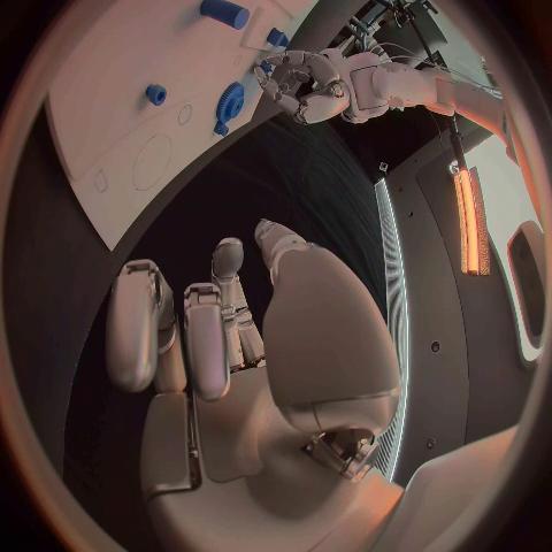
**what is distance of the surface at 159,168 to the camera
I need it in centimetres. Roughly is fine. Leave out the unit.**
15

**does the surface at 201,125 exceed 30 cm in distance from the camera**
no

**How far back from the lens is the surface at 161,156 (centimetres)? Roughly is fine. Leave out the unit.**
15

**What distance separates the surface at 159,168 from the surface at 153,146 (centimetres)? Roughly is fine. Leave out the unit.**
4

